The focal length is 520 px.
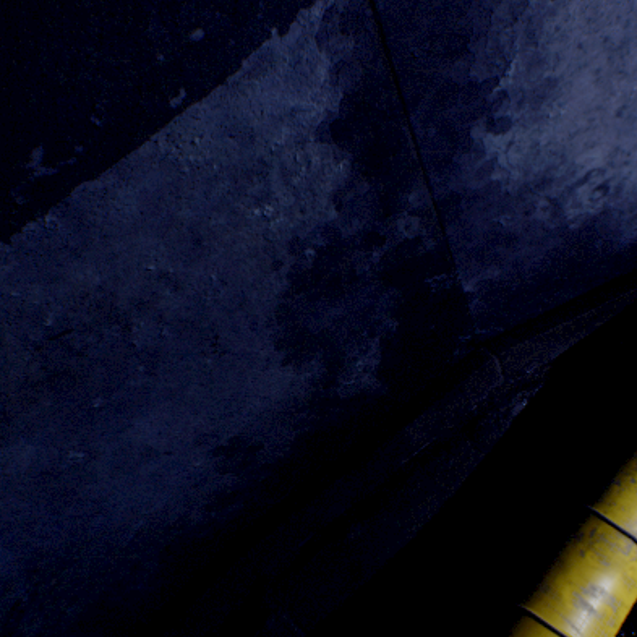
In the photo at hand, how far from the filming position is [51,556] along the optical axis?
1794 millimetres

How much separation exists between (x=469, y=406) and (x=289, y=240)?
133 centimetres

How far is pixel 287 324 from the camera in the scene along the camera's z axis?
5.89 ft

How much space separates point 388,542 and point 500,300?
122cm

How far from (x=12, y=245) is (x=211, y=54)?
627 mm

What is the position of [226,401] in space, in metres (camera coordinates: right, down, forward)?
(-0.32, 0.30, 1.85)

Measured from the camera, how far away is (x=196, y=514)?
6.90 ft

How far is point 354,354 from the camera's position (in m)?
2.03

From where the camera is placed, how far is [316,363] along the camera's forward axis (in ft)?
6.43

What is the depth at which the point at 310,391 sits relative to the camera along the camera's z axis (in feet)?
6.64

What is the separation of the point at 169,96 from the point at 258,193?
320mm

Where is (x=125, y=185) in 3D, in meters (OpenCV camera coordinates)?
(-0.45, -0.30, 1.33)

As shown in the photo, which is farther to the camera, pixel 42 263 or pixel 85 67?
pixel 42 263

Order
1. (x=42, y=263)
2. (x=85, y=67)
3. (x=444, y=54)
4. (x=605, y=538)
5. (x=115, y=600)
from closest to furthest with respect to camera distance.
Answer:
1. (x=85, y=67)
2. (x=42, y=263)
3. (x=444, y=54)
4. (x=605, y=538)
5. (x=115, y=600)

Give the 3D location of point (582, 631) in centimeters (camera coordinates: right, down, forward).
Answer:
(91, 107, 159)

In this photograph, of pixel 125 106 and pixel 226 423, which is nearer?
pixel 125 106

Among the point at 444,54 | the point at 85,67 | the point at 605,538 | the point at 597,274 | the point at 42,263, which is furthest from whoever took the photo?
the point at 597,274

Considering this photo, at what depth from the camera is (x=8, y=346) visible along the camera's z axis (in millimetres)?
1400

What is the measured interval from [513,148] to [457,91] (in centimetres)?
30

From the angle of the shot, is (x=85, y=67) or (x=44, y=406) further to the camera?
(x=44, y=406)

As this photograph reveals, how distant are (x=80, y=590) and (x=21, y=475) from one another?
25.1 inches

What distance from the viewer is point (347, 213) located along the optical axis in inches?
65.7

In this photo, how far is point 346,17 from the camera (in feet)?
4.47
